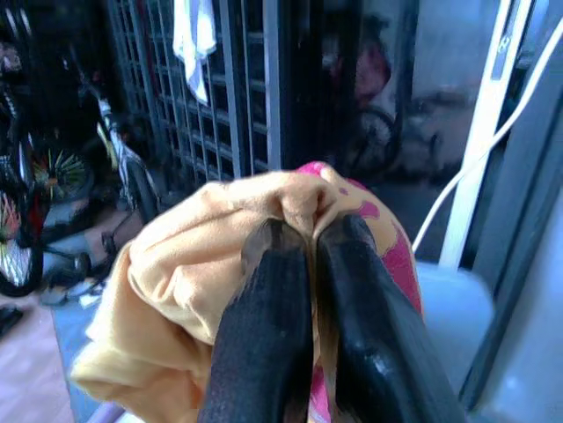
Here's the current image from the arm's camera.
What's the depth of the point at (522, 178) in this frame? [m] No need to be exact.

0.55

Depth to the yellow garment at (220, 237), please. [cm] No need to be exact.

10

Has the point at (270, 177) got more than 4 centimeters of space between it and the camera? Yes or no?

Yes

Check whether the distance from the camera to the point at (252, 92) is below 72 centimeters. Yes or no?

No

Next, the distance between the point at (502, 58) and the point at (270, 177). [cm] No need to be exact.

66

